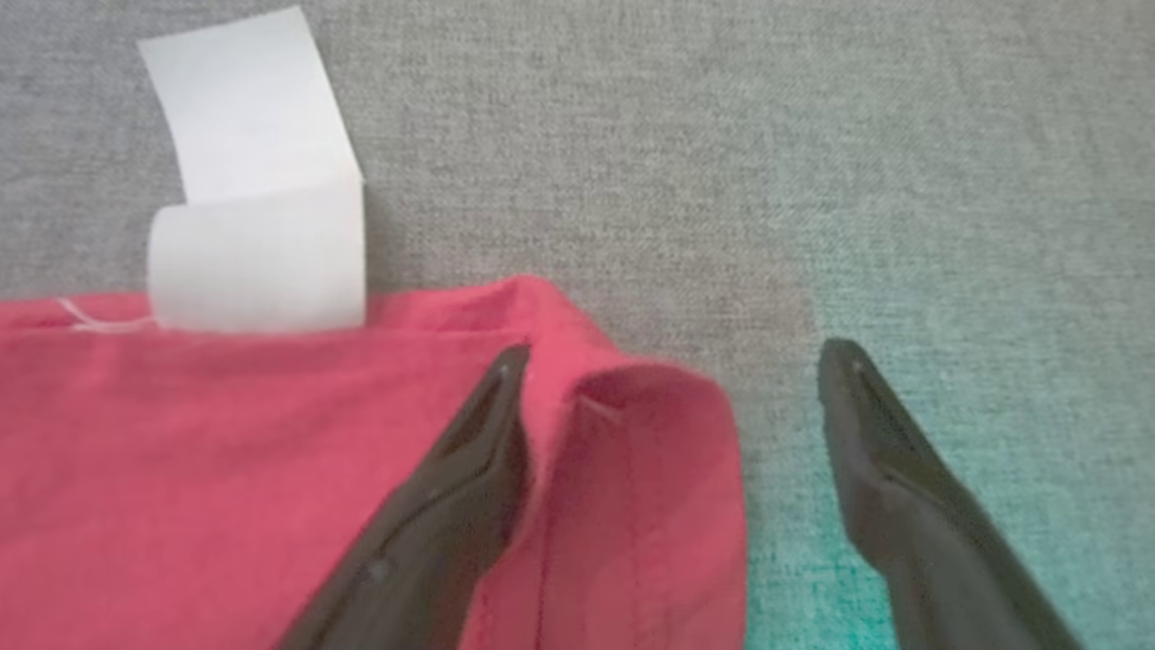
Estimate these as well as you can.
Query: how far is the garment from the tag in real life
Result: around 43mm
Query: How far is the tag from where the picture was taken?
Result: around 100mm
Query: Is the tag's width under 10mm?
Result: no
